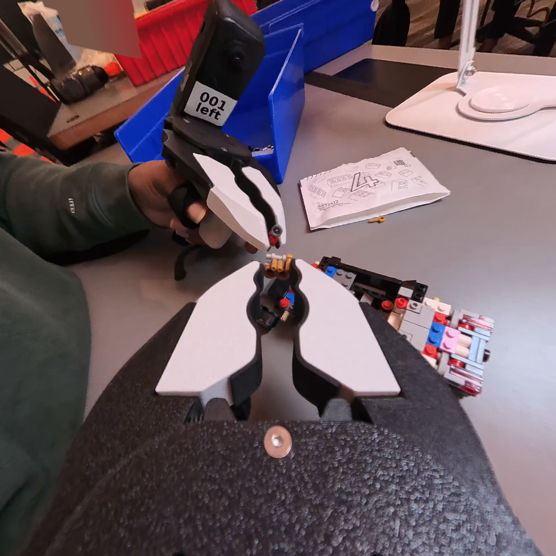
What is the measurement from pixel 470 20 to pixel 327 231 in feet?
1.022

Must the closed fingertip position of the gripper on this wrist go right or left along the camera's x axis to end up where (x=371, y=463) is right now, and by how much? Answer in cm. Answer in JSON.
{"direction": "right", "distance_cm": 1.9}

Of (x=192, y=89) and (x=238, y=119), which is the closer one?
(x=192, y=89)

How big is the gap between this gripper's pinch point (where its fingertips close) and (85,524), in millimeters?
120

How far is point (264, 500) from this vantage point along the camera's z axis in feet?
0.137

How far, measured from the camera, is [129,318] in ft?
0.824

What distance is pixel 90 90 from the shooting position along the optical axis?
0.727 metres

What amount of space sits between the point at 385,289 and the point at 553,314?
106 mm

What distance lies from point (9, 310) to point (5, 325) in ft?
0.051

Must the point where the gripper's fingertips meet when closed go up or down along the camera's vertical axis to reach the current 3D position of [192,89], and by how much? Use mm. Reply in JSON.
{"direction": "up", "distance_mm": 145}

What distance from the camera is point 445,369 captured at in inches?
5.41

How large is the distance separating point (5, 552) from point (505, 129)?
1.825 ft

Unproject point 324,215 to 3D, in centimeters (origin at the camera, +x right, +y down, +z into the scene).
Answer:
(5.0, -6.8, 25.3)

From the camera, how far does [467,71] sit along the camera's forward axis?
317 mm

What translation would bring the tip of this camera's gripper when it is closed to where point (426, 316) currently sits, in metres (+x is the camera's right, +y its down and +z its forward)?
(0.098, 0.034, 0.009)

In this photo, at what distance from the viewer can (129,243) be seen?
1.078ft

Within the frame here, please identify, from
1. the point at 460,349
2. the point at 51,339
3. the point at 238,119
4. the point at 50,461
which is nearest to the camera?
the point at 460,349

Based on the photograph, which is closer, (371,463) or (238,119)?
(371,463)

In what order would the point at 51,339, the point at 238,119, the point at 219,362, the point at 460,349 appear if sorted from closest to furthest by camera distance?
the point at 219,362
the point at 460,349
the point at 51,339
the point at 238,119

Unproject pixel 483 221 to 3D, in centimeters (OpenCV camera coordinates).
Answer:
(18.4, -5.0, 21.0)

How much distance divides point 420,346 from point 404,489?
0.397ft

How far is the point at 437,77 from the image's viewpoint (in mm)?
378

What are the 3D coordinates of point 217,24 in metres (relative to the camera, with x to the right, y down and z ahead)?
(-0.041, -0.170, 0.157)

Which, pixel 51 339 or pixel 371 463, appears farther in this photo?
pixel 51 339

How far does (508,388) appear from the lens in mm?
141

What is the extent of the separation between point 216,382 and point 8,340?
22.9 cm

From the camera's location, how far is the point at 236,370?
0.223ft
